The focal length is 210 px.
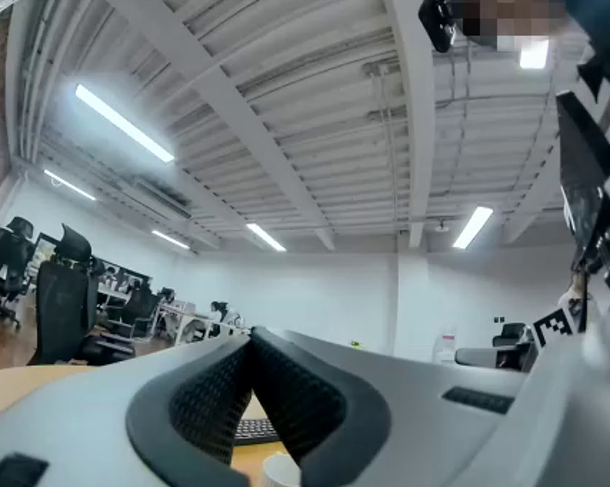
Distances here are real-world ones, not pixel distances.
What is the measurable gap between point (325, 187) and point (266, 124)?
1296 mm

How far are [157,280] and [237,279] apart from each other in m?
1.905

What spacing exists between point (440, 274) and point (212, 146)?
13.447ft

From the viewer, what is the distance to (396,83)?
61.80 inches

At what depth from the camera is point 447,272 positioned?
11.826 ft

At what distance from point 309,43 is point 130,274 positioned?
4.997 metres

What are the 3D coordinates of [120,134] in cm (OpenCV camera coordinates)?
(-219.0, -134.3, 182.0)

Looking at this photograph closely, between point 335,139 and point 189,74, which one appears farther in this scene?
point 335,139

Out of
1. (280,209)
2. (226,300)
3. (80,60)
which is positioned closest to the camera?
(80,60)

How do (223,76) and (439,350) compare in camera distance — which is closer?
(223,76)

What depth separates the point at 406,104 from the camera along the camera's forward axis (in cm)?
174.7

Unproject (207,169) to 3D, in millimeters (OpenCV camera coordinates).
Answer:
(-1372, -1084, 2777)

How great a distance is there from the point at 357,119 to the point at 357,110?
106 mm

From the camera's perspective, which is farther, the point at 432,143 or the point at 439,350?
the point at 439,350

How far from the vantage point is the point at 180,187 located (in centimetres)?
288.5

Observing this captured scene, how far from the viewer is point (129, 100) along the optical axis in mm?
1578

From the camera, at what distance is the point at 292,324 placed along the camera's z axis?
4109 millimetres

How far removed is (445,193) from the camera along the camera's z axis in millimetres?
2916

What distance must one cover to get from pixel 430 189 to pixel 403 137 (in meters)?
1.089

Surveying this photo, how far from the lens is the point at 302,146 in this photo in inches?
92.26

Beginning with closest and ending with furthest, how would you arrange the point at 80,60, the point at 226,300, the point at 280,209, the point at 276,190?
the point at 80,60, the point at 276,190, the point at 280,209, the point at 226,300

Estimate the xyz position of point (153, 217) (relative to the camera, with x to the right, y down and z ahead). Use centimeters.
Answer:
(-331.8, -54.7, 398.0)

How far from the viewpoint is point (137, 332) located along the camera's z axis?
1972 millimetres
